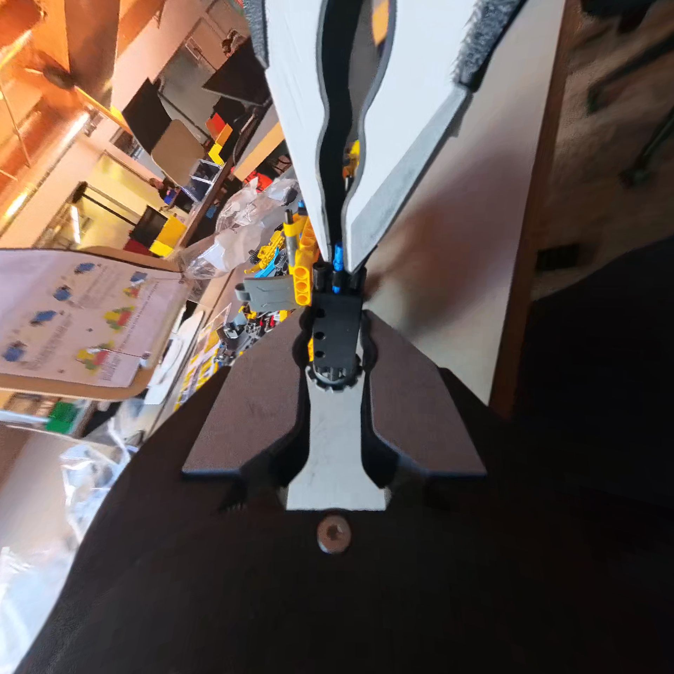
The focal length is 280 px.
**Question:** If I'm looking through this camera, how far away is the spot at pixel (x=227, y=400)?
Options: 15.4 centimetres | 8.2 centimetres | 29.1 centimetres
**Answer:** 8.2 centimetres

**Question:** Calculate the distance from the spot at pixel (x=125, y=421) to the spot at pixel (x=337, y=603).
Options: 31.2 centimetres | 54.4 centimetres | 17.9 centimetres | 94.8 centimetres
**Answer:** 94.8 centimetres

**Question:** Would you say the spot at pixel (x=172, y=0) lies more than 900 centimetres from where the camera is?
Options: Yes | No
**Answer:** No

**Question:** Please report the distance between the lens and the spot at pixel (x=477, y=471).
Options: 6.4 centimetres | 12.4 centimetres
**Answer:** 6.4 centimetres

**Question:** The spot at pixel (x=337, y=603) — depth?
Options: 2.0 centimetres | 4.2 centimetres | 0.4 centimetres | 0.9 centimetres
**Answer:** 4.2 centimetres

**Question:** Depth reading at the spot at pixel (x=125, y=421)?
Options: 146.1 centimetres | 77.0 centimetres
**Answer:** 77.0 centimetres

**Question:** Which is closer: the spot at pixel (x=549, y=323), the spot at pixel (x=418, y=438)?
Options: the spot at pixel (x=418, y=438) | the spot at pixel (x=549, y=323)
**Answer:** the spot at pixel (x=418, y=438)

